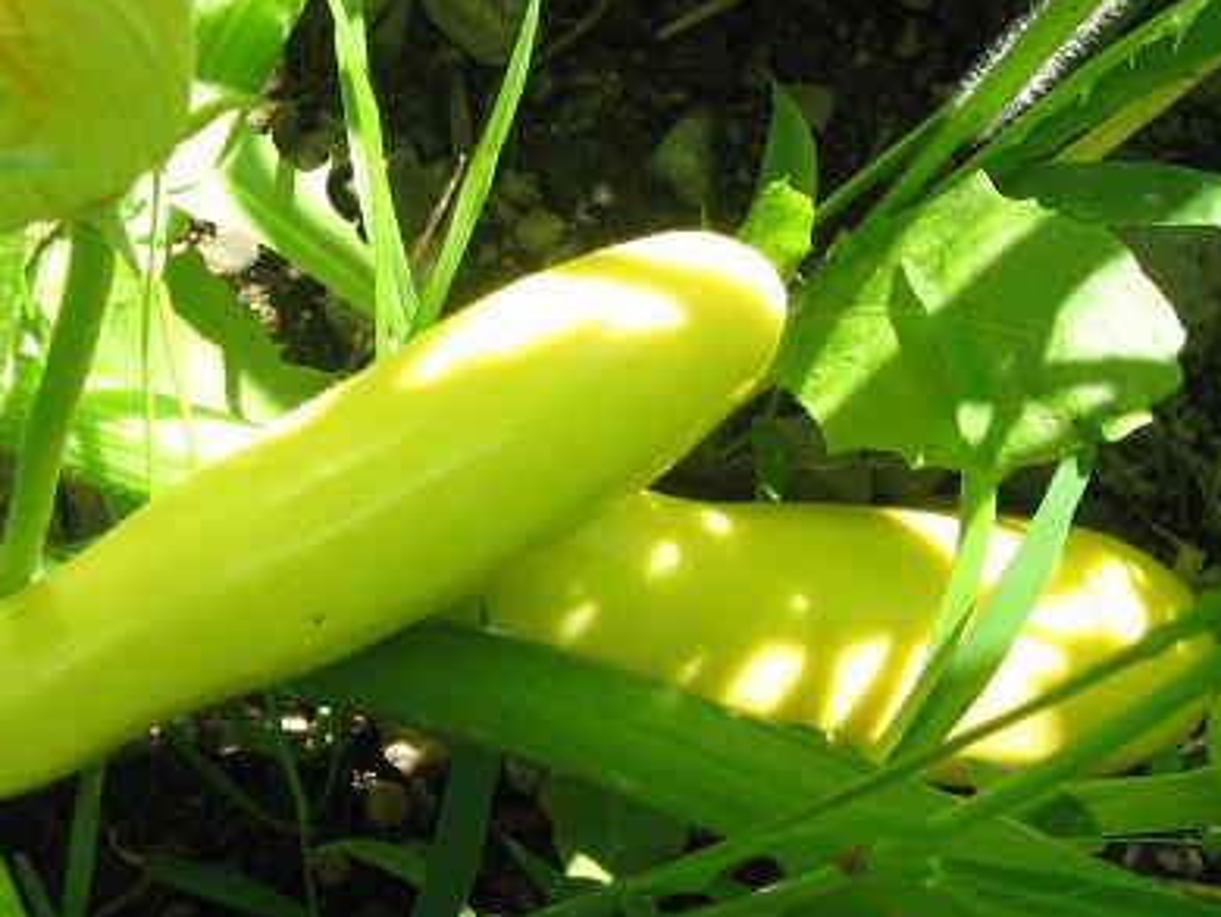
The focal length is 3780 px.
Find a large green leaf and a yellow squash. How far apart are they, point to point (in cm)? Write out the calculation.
Large green leaf: pixel (1003, 314), depth ≈ 70.9 cm
Yellow squash: pixel (367, 502), depth ≈ 66.5 cm
Difference in the image plane ≈ 12.4 cm
Depth difference = 70.9 - 66.5 = 4.4 cm
Straight-line distance = √(difference in the image plane² + depth difference²) = √(12.4² + 4.4²) = 13.2 cm
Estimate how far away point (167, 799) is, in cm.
78.8
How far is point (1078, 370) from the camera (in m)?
0.699
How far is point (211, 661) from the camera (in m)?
0.669
